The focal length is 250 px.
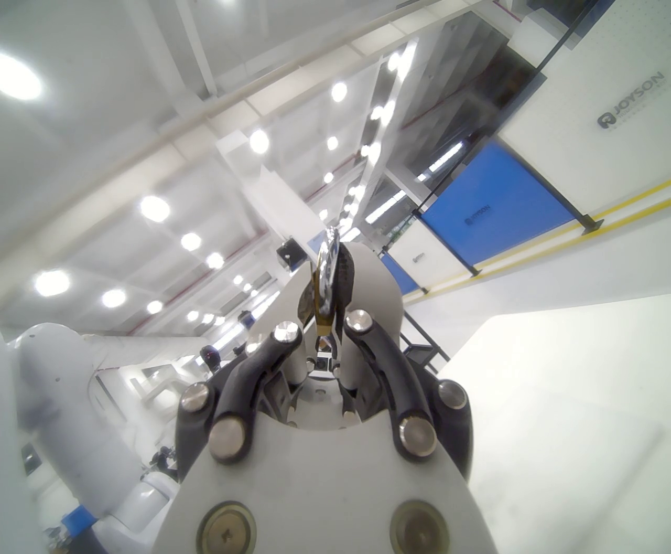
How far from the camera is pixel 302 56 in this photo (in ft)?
7.872

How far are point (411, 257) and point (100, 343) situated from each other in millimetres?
4655

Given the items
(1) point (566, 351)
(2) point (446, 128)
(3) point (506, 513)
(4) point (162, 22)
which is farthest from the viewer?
(2) point (446, 128)

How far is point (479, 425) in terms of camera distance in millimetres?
393

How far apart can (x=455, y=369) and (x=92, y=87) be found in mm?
2686

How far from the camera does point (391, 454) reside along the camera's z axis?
60mm

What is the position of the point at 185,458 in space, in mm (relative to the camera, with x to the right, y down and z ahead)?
(-37, 50, 62)

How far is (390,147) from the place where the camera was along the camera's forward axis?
4.351 metres

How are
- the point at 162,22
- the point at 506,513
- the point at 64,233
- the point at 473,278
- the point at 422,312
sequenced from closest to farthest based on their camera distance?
1. the point at 506,513
2. the point at 162,22
3. the point at 64,233
4. the point at 473,278
5. the point at 422,312

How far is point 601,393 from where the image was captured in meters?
0.282

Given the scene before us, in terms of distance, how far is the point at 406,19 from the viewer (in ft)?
8.684

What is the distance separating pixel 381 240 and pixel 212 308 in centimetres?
386.4

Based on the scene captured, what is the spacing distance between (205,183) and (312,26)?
1.961 meters

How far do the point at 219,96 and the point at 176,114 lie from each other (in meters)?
0.439

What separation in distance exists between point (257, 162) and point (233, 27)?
1097 mm

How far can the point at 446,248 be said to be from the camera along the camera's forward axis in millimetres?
3216

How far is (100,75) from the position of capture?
1.608 m

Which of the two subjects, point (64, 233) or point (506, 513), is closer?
point (506, 513)

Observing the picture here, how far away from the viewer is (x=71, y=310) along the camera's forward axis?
9.287ft

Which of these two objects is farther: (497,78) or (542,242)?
(497,78)

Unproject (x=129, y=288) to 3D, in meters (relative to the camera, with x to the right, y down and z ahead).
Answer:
(-2.704, 0.305, 3.307)

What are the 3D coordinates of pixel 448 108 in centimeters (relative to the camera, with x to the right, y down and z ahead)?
(223.1, -296.1, 463.1)

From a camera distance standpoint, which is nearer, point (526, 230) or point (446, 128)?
point (526, 230)
